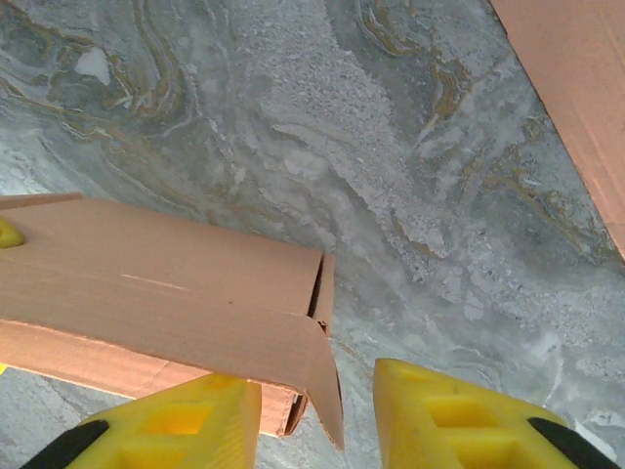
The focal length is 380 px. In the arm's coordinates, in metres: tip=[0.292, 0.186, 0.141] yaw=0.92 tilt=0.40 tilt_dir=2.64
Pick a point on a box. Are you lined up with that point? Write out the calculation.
Box: at (127, 300)
Where the gripper would land: (318, 379)
Offset right in the picture ≈ -0.054 m
Offset up in the picture ≈ 0.018 m
Picture right, in the arm's axes = (cos(yaw), sin(yaw)) = (cos(0.92), sin(0.92)) = (0.606, 0.796)
Picture up, in the arm's axes = (-sin(yaw), cos(yaw)) = (-0.796, 0.606)
Move = offset right · picture right + offset up · picture up = -0.054 · (0.606, 0.796) + 0.018 · (-0.796, 0.606) = (-0.047, -0.032) m
Target = tip + move = (0.292, 0.186) + (-0.047, -0.032) = (0.245, 0.154) m
Distance to move = √((-0.047)² + (-0.032)²) = 0.057 m
Lined up (within 0.02 m)? 0.057 ≥ 0.02, so no
